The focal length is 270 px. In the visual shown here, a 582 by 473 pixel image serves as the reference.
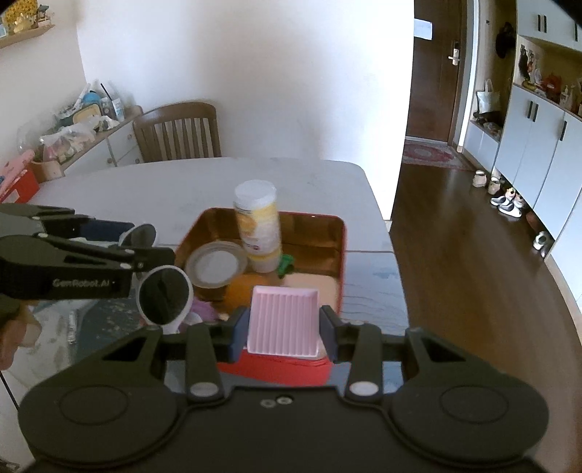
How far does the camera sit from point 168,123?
3.702 feet

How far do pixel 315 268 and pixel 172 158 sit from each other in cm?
119.0

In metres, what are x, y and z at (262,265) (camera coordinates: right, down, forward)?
(-0.027, 0.019, 0.321)

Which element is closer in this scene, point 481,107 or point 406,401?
point 406,401

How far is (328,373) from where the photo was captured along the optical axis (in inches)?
8.90

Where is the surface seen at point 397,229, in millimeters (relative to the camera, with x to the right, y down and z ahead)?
(676, -116, 1538)

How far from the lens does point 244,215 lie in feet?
0.898

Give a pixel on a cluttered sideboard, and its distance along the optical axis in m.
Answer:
[90, 120], 0.873 m

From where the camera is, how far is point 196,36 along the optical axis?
2.829ft

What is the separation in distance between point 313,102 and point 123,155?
35.37 inches

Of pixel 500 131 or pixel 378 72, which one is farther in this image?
pixel 500 131

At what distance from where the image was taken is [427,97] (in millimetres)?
2187

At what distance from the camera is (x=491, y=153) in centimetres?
182.1

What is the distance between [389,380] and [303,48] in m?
1.164

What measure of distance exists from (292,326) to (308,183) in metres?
0.392

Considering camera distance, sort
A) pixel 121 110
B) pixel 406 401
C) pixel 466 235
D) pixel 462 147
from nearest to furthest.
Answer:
pixel 406 401 → pixel 121 110 → pixel 466 235 → pixel 462 147

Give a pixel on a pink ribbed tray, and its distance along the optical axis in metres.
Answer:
(282,320), 0.145 metres

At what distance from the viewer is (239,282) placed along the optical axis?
0.263m

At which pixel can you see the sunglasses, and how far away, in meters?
[165,296], 0.164 meters

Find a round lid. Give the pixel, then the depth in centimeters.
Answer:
(215, 265), 31.8 centimeters

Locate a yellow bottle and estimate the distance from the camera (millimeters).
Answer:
(258, 233), 288 millimeters

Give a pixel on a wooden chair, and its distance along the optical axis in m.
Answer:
[178, 131], 1.154 m

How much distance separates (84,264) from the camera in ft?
0.382
